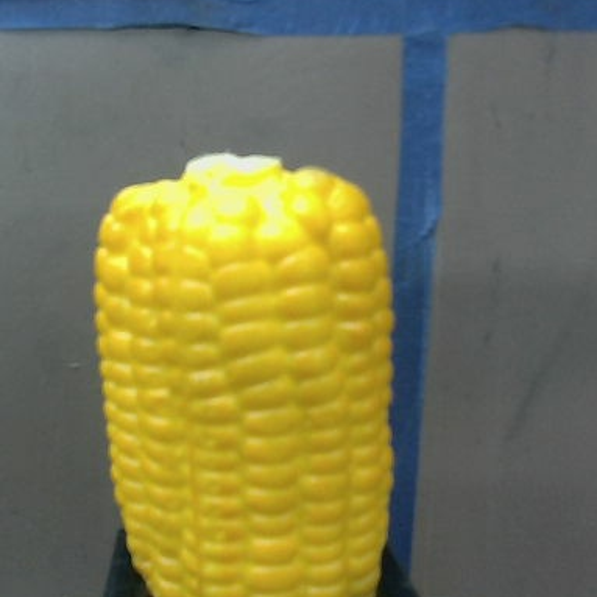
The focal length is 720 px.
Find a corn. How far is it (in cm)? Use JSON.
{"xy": [243, 290], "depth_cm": 10.6}
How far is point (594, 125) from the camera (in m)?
0.17
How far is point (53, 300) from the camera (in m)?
0.19
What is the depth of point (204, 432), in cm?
11.4
